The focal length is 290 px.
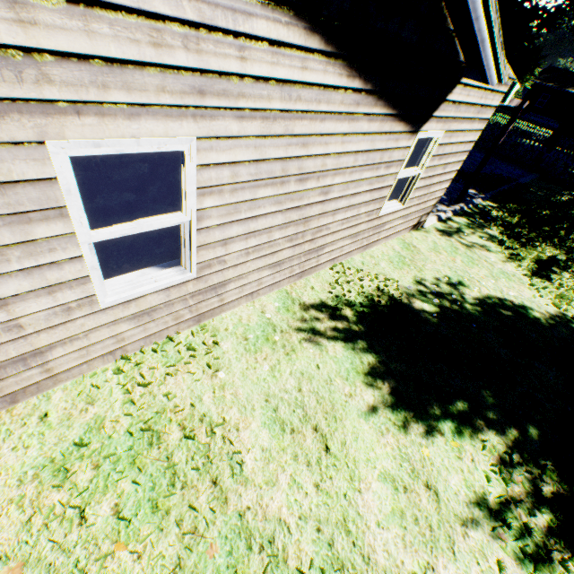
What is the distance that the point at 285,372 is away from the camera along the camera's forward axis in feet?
12.9

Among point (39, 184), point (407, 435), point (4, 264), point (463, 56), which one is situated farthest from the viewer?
point (463, 56)

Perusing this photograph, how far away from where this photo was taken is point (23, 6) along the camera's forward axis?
1456 mm

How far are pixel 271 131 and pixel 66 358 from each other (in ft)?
10.4

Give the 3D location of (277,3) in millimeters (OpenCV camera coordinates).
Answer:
(-72, -2171, 2195)

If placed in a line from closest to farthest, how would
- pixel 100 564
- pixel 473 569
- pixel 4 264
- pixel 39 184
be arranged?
1. pixel 39 184
2. pixel 4 264
3. pixel 100 564
4. pixel 473 569

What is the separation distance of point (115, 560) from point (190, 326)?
2405mm

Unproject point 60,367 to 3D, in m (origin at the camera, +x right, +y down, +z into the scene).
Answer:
(-2.40, 0.85, 3.04)

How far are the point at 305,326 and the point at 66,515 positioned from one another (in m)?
3.32

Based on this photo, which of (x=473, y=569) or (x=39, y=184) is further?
(x=473, y=569)

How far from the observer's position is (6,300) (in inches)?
89.8

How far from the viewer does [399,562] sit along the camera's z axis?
2.72 metres

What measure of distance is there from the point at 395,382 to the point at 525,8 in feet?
105

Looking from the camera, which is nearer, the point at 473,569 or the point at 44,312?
the point at 44,312

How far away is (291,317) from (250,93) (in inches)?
122

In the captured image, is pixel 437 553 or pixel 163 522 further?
pixel 437 553

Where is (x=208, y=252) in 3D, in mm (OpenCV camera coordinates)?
(-926, -407, 3387)

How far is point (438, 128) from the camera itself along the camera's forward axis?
5152 millimetres

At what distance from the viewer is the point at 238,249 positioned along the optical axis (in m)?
3.70

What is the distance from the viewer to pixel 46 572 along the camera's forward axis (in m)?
2.22

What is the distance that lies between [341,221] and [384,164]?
1.12 metres

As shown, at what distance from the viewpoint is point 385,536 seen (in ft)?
9.32

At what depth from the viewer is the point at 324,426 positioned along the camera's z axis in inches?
138
